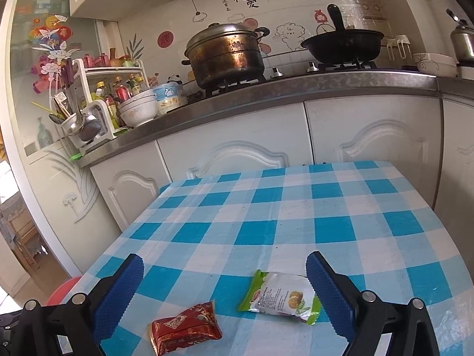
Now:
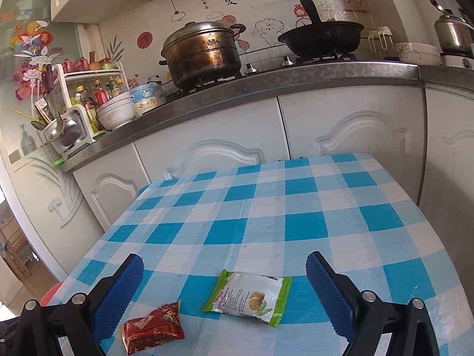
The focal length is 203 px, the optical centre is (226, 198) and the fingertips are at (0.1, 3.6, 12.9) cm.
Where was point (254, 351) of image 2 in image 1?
[291, 349]
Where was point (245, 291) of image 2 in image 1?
[284, 290]
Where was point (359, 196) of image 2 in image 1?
[382, 202]
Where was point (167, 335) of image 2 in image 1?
[203, 335]
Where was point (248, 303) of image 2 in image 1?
[288, 301]
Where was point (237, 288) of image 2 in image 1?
[275, 288]
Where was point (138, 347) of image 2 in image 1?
[169, 348]
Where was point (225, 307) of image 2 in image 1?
[263, 306]
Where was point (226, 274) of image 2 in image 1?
[260, 274]
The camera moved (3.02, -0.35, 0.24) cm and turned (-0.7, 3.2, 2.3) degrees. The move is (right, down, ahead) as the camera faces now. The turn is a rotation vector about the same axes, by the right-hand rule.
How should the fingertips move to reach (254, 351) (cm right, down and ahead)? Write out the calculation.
In image 1: (291, 349)
Lens distortion: too large to triangulate
Depth by eye ≈ 13.5 cm
Right of the camera ≈ 2.4 cm
Down from the camera ≈ 13.1 cm
Offset = (right, down, depth) - fingertips = (2.4, 13.1, 13.5) - (0.1, 3.6, 12.9) = (2.3, 9.5, 0.6) cm
Between the fingers? no
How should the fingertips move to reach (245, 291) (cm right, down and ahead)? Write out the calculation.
In image 1: (284, 290)
Lens distortion: too large to triangulate
Depth by eye ≈ 17.1 cm
Right of the camera ≈ 1.7 cm
Down from the camera ≈ 8.5 cm
Offset = (right, down, depth) - fingertips = (1.7, 8.5, 17.1) - (0.1, 3.6, 12.9) = (1.6, 4.9, 4.2) cm
Between the fingers? no
